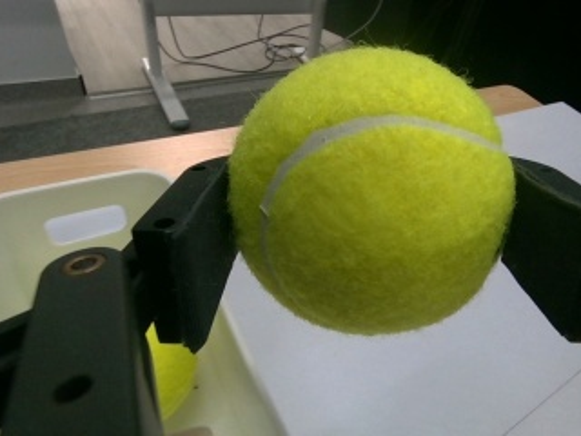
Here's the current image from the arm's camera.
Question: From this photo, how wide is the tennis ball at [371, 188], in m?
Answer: 0.065 m.

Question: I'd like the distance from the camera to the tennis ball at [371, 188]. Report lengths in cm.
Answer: 7.7 cm.

